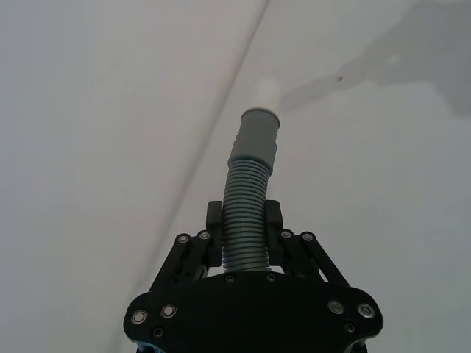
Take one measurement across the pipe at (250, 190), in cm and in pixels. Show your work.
Real size ≈ 2.3 cm
Endpoints: (224, 189), (266, 191)
Size in the image = √((266 − 224)² + (191 − 189)²) = 42 px
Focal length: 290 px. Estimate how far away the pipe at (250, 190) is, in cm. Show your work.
Depth = focal length × real size / size in the image = 290 × 2.3 / 42 = 15.9 cm
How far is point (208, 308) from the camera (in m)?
0.093
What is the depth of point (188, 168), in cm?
33.5
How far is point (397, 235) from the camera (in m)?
0.198
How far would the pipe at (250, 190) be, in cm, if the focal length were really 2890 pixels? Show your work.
Depth = focal length × real size / size in the image = 2890 × 2.3 / 42 = 158.3 cm
